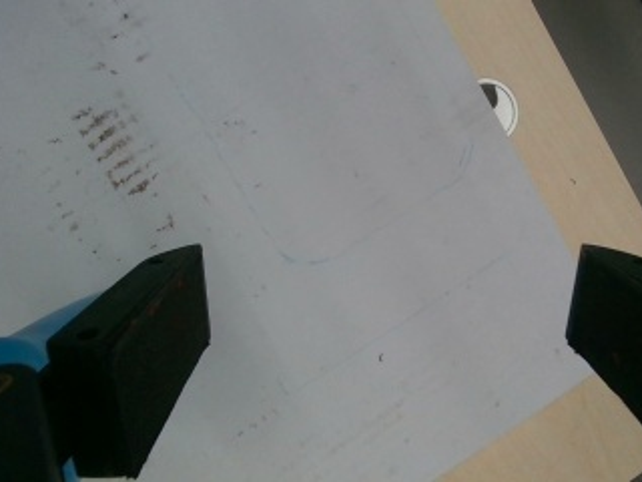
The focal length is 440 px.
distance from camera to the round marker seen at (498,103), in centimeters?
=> 36.3 cm
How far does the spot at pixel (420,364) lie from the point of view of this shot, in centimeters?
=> 34.3 cm
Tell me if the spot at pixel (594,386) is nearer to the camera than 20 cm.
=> nope
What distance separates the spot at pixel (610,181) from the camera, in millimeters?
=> 377 mm
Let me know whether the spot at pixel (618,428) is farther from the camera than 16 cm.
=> yep
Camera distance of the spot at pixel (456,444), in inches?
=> 13.6 in
